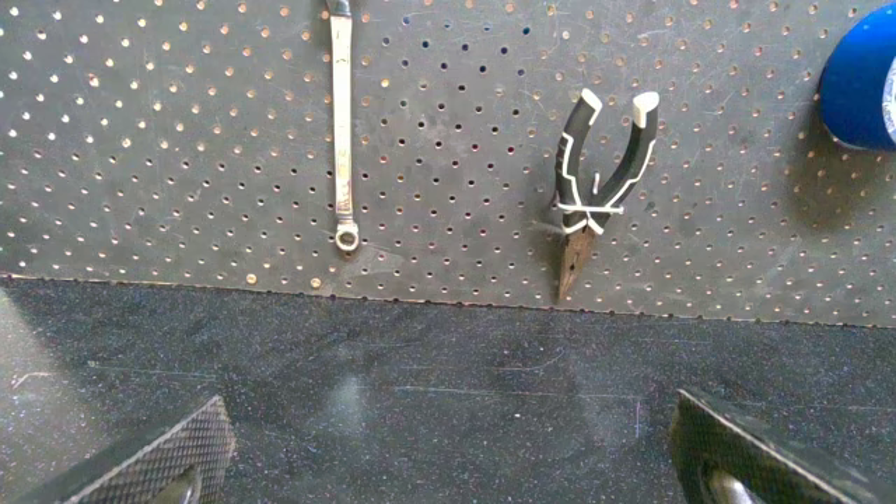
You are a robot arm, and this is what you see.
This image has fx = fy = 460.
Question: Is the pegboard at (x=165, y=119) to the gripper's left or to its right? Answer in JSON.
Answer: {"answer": "left"}

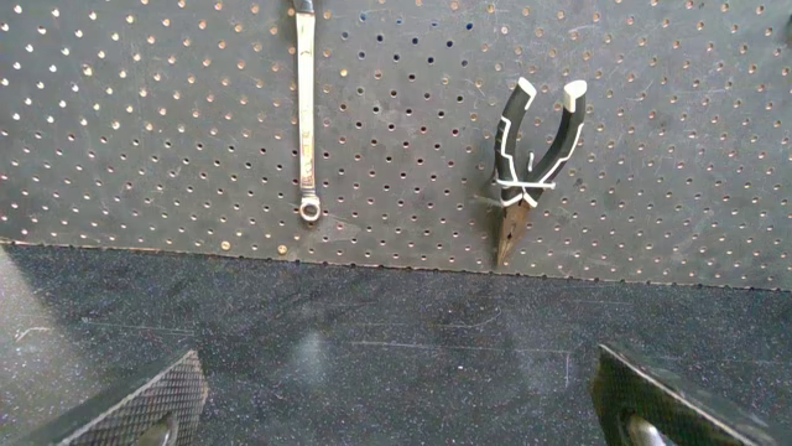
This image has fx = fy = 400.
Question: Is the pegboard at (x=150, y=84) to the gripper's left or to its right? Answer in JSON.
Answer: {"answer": "left"}

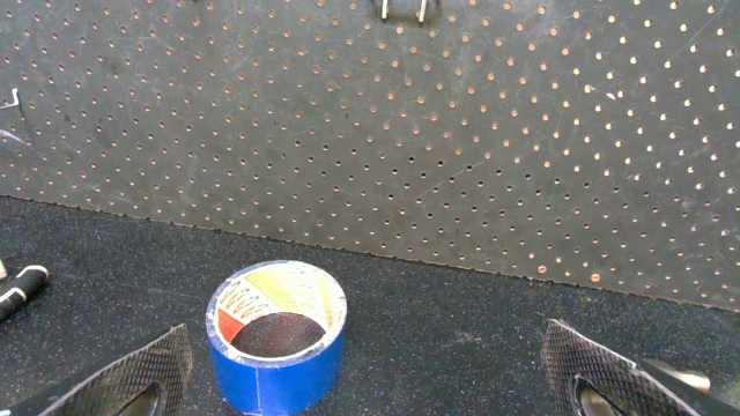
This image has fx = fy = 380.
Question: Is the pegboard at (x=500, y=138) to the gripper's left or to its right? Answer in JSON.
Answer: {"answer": "right"}

